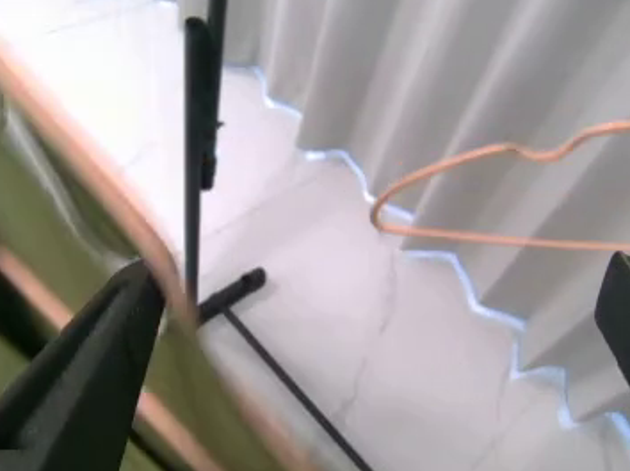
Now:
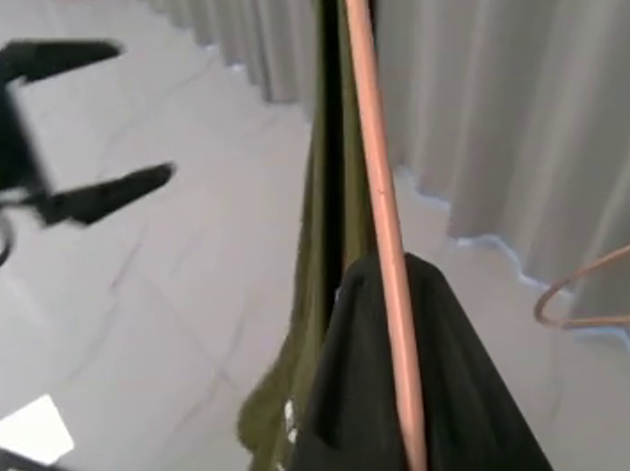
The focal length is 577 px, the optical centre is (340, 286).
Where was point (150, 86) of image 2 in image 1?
out of view
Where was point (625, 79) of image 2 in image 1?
[488, 5]
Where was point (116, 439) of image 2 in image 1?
out of view
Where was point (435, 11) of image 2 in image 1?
out of view
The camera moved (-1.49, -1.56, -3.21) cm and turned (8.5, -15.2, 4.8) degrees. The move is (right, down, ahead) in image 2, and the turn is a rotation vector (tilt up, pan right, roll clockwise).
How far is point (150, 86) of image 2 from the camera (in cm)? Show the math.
Match in image 1: out of view, so can't triangulate
Depth ≈ 220.5 cm
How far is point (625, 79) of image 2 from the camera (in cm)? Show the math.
Match in image 1: (488, 5)
Lens distortion: small
Without the rotation = (488, 5) rotated by (-8.5, 15.2, -4.8) degrees = (629, 64)
Shift in y = 64 − 79 = -15 px
Pixels from centre = 64 − 286 = -222 px
Depth = (focal length × move down − pixels from centre × move ahead) ÷ shift = (577 × (-1.56) − (-222) × (-3.21)) ÷ (-15) = (-900.12 − 712.62) ÷ (-15) = -1612.74 ÷ (-15) = 107.5 cm
